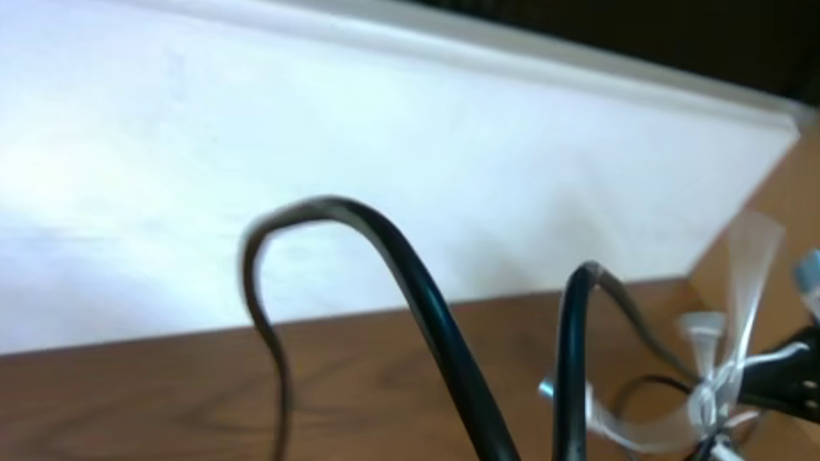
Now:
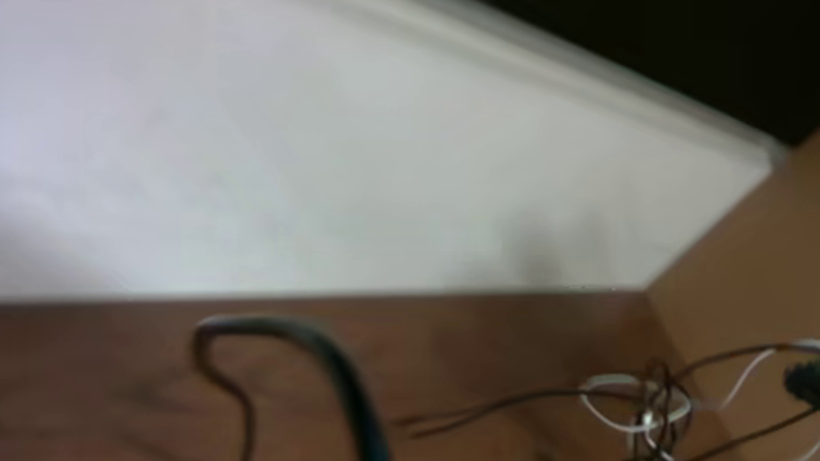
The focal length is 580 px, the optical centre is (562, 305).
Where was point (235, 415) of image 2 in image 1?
[280, 430]
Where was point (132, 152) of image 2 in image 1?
[154, 194]
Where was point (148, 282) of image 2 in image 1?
[192, 314]
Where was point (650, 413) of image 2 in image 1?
hidden
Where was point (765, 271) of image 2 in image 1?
[808, 239]
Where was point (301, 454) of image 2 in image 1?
out of view
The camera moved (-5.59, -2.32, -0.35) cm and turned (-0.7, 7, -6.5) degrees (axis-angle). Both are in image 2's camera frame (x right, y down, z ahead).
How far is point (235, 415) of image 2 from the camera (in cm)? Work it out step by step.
Same point in image 1: (280, 430)
Lens distortion: small
With the camera's turn undone = (280, 430) rotated by (0.7, -7, 6.5) degrees = (174, 392)
Disparity in x = 174 − 235 = -61 px
Pixels from centre = 174 − 562 = -388 px
Depth = (focal length × move right − pixels from centre × move ahead) / disparity = (580 × (-5.59) − (-388) × (-0.35)) / (-61) = (-3242.2 − 135.8) / (-61) = -3378 / (-61) = 55.4 cm
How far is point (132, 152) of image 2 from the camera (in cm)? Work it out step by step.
Same point in image 1: (154, 194)
Lens distortion: small
With the camera's turn undone = (154, 194) rotated by (0.7, -7, 6.5) degrees = (54, 120)
Disparity in x = 54 − 132 = -78 px
Pixels from centre = 54 − 562 = -508 px
Depth = (focal length × move right − pixels from centre × move ahead) / disparity = (580 × (-5.59) − (-508) × (-0.35)) / (-78) = (-3242.2 − 177.8) / (-78) = -3420 / (-78) = 43.8 cm
